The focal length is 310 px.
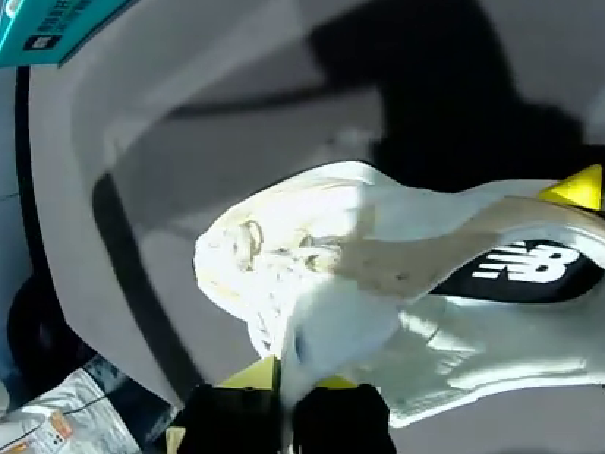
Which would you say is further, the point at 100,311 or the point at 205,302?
the point at 100,311

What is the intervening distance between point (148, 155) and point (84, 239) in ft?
0.87

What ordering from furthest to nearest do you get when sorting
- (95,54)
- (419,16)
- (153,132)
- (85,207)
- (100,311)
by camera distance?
(100,311)
(85,207)
(95,54)
(153,132)
(419,16)

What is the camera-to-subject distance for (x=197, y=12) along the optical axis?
0.23 meters

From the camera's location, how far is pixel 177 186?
0.28 m

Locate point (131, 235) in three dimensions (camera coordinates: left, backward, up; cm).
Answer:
(21.6, -35.0, -0.8)

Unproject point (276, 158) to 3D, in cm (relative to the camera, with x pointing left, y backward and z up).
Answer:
(2.0, -22.9, 5.1)

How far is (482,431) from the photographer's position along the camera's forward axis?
7.87 inches

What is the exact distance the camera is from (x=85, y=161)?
0.37 m

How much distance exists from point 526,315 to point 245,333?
249 mm

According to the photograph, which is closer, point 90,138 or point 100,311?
point 90,138

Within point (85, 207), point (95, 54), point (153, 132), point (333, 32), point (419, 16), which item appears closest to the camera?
point (419, 16)

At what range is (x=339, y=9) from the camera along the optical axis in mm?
175

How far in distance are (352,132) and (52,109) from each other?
584 mm

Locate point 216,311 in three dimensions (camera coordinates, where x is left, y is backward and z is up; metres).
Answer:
(0.090, -0.306, -0.087)

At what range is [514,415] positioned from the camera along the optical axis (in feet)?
0.60

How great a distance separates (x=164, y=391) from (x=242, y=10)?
1.764 ft

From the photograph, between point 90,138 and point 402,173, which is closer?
point 402,173

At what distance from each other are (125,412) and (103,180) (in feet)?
2.98

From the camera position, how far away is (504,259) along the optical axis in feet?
0.44

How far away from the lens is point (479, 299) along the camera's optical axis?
5.84 inches

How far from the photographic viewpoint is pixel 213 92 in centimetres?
24.0

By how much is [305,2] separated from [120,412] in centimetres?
119.3
